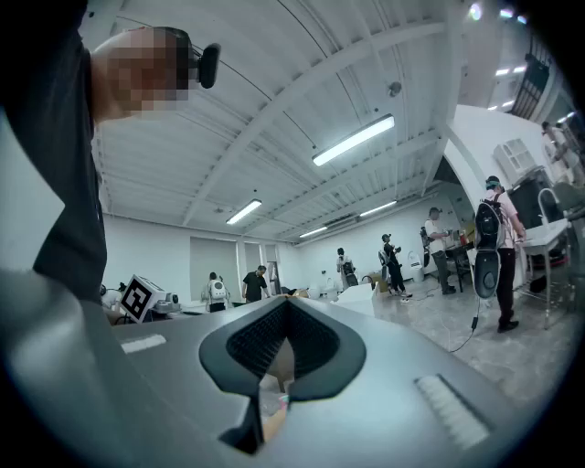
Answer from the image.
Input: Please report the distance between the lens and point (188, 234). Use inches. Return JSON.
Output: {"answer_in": 129.8}
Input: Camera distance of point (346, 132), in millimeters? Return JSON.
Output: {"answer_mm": 1646}
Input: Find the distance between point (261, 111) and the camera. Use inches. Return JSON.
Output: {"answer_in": 47.2}
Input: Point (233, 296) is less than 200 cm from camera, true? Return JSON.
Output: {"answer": false}
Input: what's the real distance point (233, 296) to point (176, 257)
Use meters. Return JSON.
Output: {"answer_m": 1.952}
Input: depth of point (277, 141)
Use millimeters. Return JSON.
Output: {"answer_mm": 1682}
